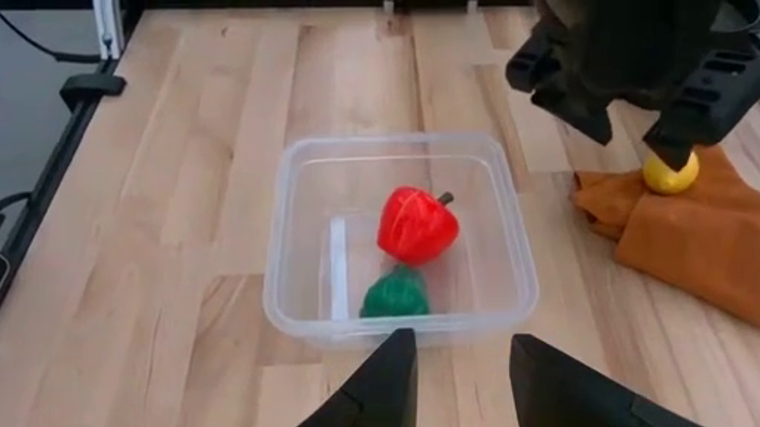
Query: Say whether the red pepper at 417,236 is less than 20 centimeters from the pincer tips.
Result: No.
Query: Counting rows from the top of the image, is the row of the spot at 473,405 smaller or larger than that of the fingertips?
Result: Larger.
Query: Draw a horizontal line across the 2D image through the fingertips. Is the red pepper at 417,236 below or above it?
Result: Above.
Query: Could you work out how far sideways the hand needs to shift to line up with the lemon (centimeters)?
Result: Right: 20.8 centimeters.
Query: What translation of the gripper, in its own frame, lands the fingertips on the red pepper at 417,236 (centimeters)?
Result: Left: 0.8 centimeters, then down: 4.4 centimeters, then forward: 24.5 centimeters.
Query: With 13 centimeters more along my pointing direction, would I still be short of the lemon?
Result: Yes.
